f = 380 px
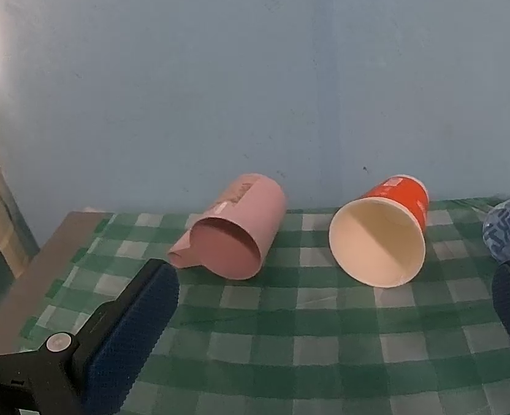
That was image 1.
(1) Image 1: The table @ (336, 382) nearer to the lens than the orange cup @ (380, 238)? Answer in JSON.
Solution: {"value": true}
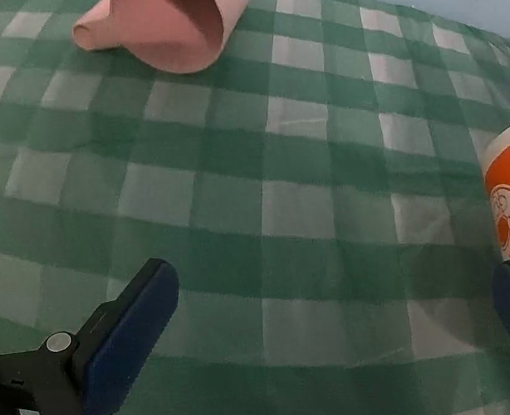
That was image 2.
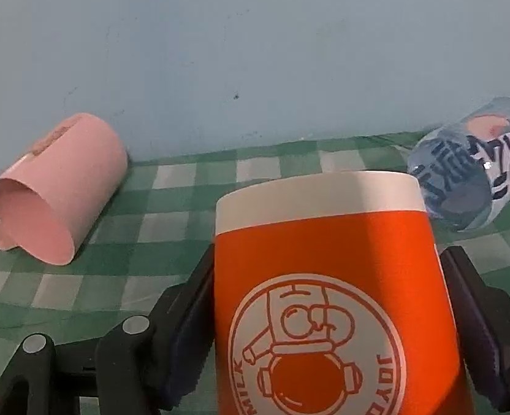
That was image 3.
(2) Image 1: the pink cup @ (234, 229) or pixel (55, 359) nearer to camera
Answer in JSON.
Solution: {"value": "pixel (55, 359)"}
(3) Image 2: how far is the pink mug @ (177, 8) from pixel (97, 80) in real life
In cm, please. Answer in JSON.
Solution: {"value_cm": 6.6}
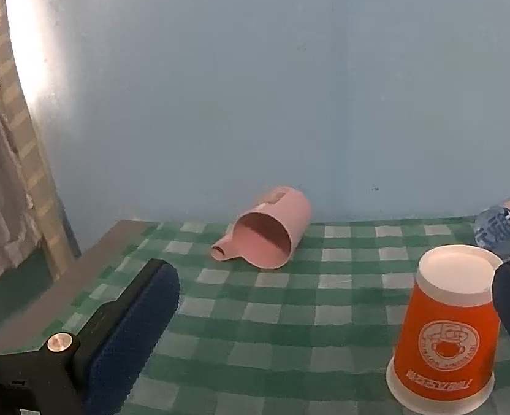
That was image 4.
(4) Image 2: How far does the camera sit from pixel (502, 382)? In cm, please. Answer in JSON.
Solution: {"value_cm": 15.0}
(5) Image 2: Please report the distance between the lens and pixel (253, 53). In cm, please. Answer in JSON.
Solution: {"value_cm": 23.4}
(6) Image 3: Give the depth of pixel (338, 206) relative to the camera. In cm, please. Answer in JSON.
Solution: {"value_cm": 7.9}
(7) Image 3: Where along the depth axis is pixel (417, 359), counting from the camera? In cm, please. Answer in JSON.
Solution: {"value_cm": 6.9}
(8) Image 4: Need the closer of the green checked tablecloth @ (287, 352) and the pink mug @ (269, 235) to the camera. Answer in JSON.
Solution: {"value": "green checked tablecloth"}
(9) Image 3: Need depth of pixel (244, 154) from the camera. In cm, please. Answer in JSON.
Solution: {"value_cm": 32.5}
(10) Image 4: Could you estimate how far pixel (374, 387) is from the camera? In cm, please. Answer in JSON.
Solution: {"value_cm": 26.2}
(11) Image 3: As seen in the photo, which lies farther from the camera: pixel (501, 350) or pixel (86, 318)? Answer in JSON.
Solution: {"value": "pixel (86, 318)"}
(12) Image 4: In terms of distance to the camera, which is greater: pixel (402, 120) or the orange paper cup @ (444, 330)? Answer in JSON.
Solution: {"value": "pixel (402, 120)"}
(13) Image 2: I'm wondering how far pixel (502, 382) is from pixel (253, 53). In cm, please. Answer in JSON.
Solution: {"value_cm": 24.9}
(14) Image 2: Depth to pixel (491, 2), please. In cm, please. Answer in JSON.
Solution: {"value_cm": 26.7}
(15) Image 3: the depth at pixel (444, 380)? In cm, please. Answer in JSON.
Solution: {"value_cm": 6.9}
